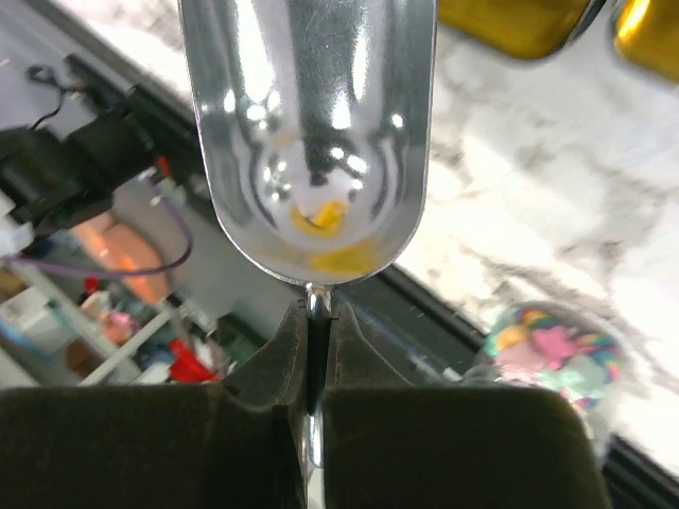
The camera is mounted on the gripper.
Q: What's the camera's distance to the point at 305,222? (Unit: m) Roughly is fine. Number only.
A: 0.11
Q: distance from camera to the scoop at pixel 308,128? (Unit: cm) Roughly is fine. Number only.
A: 11
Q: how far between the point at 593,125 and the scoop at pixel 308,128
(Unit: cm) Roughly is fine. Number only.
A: 13
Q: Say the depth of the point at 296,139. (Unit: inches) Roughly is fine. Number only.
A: 4
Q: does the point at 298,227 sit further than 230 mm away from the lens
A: no
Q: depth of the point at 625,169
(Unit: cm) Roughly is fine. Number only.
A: 17
